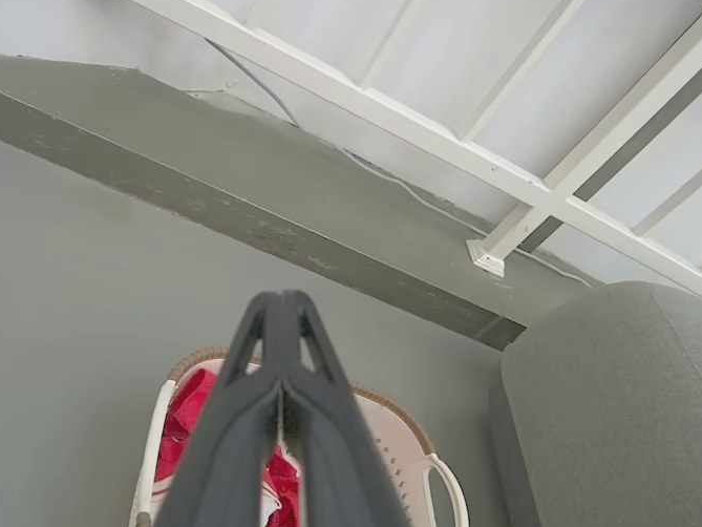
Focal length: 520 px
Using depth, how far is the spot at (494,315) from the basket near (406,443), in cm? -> ~44.7 cm
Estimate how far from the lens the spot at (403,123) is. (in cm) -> ~83.9 cm
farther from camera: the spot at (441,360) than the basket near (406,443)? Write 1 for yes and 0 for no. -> 1
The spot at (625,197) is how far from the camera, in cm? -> ~117.7 cm
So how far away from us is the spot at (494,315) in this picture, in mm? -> ~940 mm
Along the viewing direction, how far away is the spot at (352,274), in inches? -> ~33.9 in
